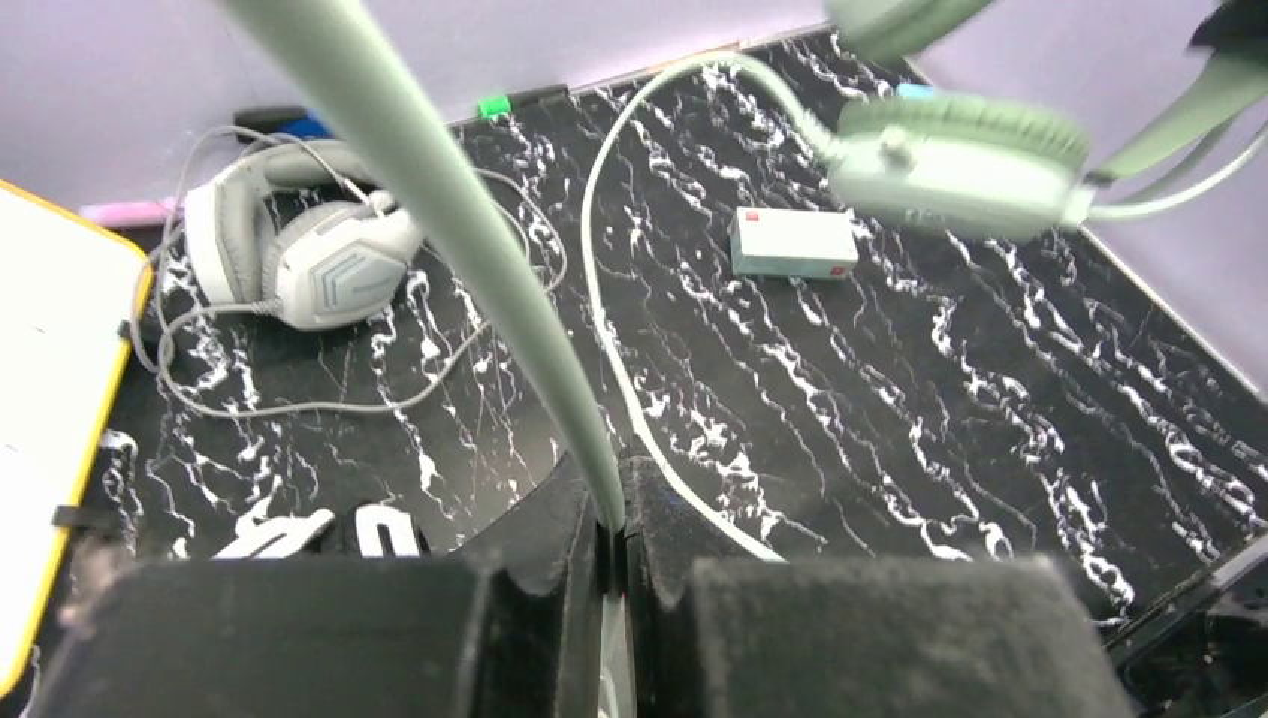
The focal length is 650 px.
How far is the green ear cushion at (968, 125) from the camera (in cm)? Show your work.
Actual span ≈ 9.5 cm
Endpoints: (846, 106), (1088, 144)
Span in pixels = √((1088 − 846)² + (144 − 106)²) = 245 px
Depth = focal length × actual span ÷ span in pixels = 650 × 9.5 ÷ 245 = 25.2 cm
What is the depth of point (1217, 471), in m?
0.56
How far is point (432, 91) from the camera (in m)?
0.68
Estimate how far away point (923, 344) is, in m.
0.60
